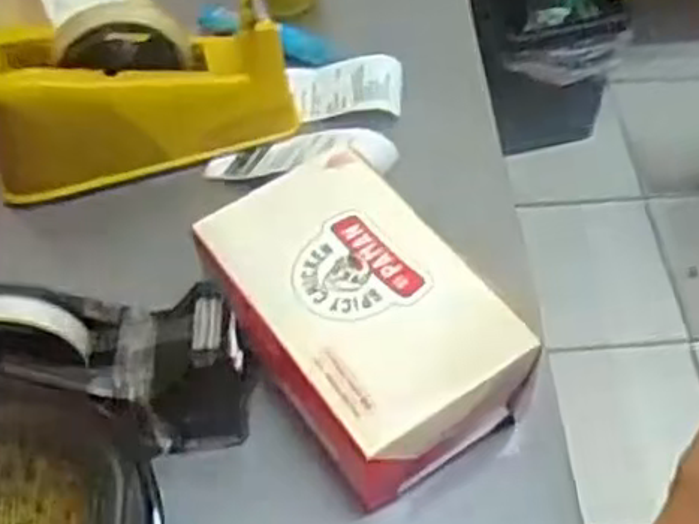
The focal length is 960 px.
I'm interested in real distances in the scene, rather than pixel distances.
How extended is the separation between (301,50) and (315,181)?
0.210m

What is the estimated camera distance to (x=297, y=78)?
707 mm

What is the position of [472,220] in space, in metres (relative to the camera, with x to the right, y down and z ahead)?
(0.230, -0.077, 1.792)

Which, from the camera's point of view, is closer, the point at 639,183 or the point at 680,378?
the point at 680,378

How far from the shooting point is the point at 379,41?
163.9 centimetres

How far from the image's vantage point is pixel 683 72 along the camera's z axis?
1827 mm

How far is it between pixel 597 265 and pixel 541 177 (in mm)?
215

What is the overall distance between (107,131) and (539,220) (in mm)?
1290

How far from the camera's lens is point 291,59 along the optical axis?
0.727 m

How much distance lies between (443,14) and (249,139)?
109.0cm

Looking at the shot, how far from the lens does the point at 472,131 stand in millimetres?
1772

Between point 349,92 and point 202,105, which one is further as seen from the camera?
point 349,92

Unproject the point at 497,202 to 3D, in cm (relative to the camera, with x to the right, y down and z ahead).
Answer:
(27.7, -11.1, 178.6)

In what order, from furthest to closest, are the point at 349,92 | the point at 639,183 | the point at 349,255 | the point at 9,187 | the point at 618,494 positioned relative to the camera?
the point at 639,183
the point at 618,494
the point at 349,92
the point at 9,187
the point at 349,255

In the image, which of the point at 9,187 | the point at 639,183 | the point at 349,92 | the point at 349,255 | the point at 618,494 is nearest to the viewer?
the point at 349,255

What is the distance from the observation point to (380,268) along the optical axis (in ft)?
1.693

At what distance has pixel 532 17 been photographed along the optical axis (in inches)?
63.22

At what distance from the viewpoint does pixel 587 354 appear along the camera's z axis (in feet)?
4.859

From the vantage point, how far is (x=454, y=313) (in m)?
0.498

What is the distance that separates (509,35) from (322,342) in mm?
1266

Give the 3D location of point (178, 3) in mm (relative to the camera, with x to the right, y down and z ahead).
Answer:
(-162, -245, 898)

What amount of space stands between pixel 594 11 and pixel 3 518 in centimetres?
137.2
